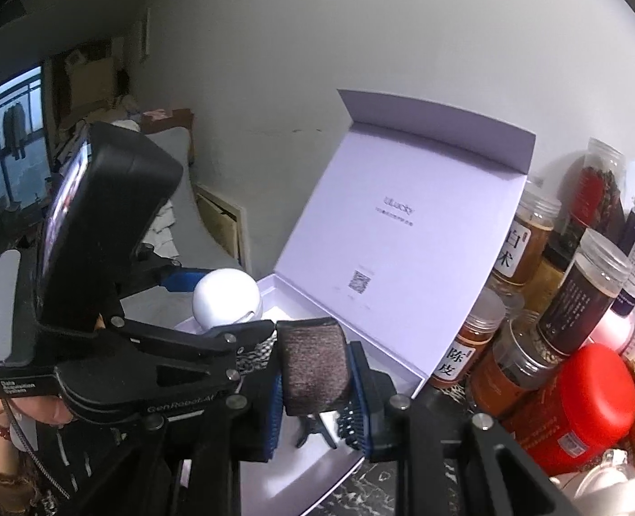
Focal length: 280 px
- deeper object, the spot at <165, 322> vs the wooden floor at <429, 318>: Can't see any wooden floor
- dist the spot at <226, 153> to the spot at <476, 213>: 78.8 cm
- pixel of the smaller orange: Not found
